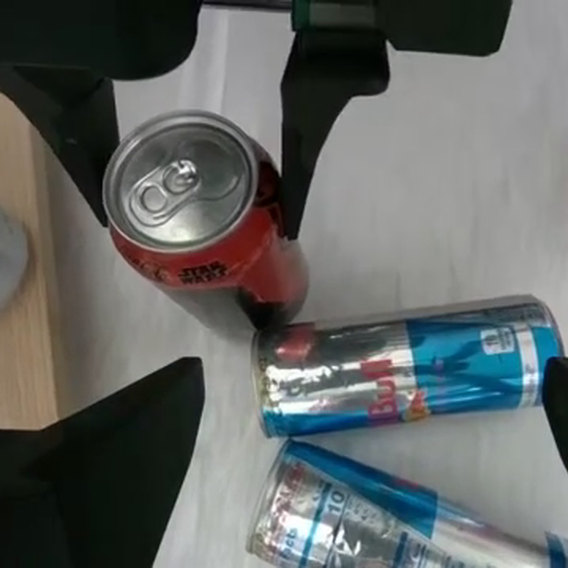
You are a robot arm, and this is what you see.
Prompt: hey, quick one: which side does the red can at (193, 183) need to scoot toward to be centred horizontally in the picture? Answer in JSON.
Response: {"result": "right"}

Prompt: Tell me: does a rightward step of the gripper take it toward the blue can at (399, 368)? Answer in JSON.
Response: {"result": true}

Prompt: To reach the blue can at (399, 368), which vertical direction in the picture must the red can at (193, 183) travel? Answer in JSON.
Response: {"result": "down"}

